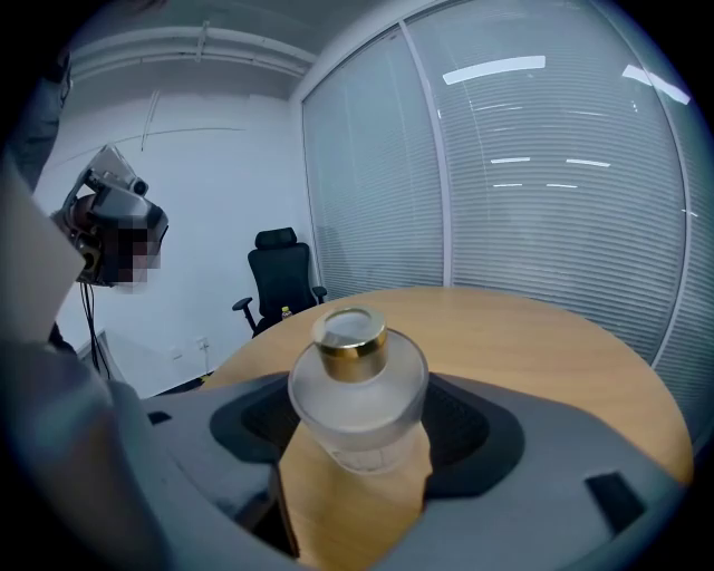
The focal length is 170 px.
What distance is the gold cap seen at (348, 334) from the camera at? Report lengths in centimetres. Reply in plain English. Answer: The gold cap seen at (348, 334) sits 6.2 cm from the camera.
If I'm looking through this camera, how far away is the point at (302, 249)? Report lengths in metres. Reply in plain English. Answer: The camera is separated from the point at (302, 249) by 1.369 m.
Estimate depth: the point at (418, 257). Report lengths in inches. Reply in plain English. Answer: The range from the camera to the point at (418, 257) is 31.8 in.
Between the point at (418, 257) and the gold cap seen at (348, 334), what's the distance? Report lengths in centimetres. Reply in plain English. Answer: The distance of the point at (418, 257) from the gold cap seen at (348, 334) is about 82.4 cm.
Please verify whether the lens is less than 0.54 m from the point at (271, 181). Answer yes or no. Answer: no
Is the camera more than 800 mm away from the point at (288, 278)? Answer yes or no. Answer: yes
